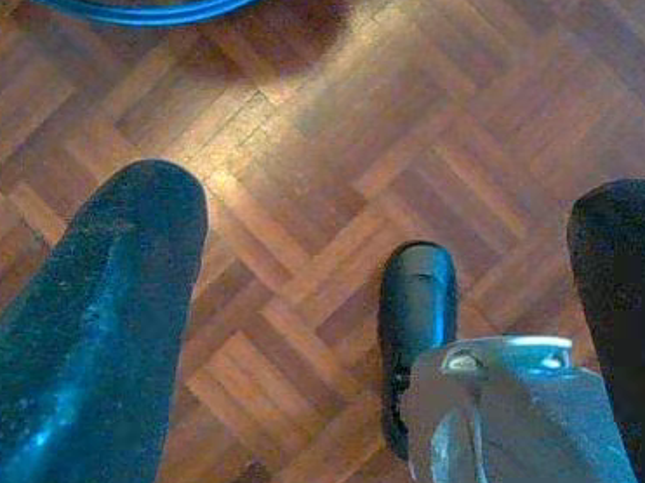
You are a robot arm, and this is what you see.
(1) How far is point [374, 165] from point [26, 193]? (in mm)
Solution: 327 millimetres.
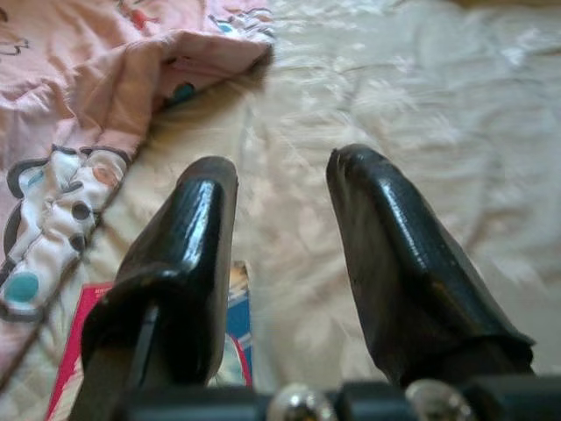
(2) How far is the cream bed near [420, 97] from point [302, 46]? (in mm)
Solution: 237 millimetres.
